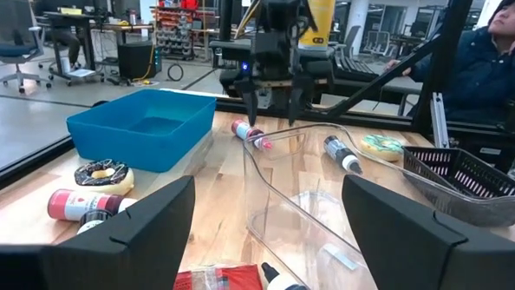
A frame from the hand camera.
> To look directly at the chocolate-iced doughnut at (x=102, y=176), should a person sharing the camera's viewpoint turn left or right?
left
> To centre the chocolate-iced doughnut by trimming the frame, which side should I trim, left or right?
right
